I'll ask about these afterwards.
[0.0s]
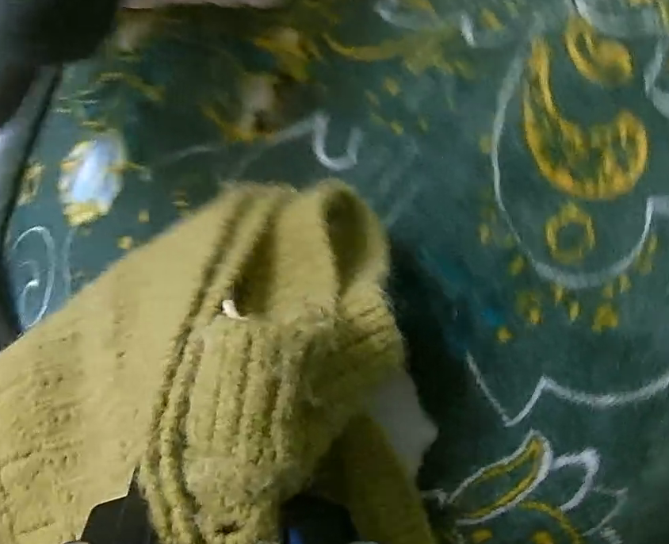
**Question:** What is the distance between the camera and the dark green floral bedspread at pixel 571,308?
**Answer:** around 144 mm

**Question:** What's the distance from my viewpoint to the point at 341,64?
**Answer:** around 200 mm

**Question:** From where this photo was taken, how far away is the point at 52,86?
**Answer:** around 345 mm

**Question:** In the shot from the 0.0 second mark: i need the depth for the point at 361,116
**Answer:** around 193 mm

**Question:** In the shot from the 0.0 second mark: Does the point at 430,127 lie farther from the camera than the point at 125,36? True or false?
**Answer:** false

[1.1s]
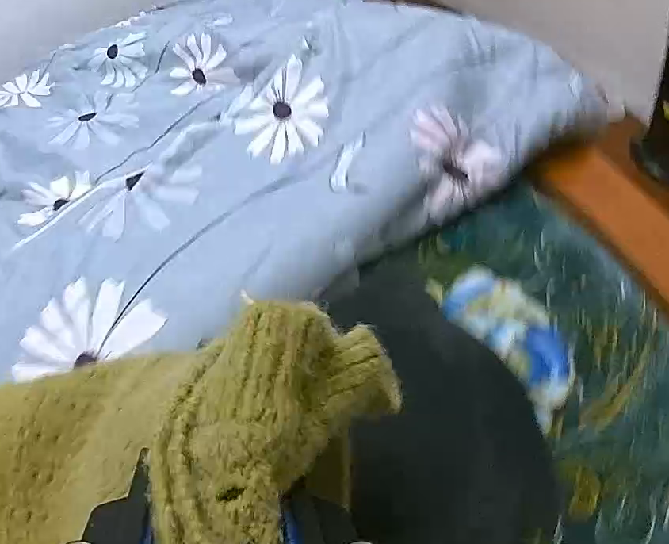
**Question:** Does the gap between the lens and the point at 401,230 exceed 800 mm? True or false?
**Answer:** false

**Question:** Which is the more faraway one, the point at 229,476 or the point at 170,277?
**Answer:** the point at 170,277

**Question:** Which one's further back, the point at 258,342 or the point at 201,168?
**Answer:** the point at 201,168

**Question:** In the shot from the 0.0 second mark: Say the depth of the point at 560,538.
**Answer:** around 133 mm

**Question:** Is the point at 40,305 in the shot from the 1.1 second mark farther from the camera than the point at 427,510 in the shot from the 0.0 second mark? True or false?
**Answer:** true

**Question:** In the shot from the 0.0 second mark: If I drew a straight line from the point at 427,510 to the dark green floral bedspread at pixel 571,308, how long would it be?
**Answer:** around 85 mm

